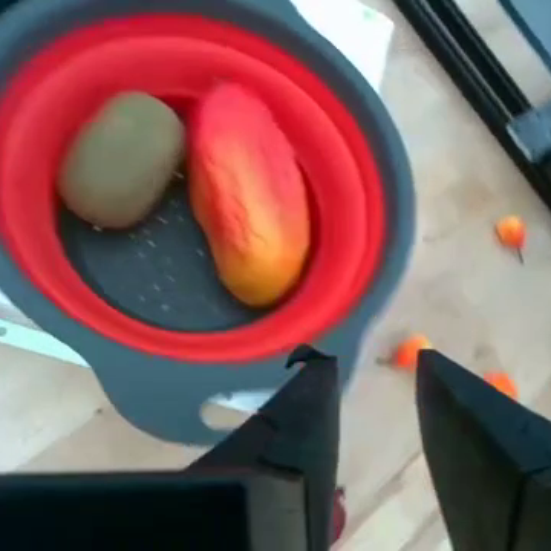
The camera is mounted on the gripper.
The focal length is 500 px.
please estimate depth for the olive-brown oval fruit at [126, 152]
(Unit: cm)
23.6 centimeters, roughly.
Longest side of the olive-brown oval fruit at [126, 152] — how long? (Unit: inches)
Roughly 2.7 inches at its longest.
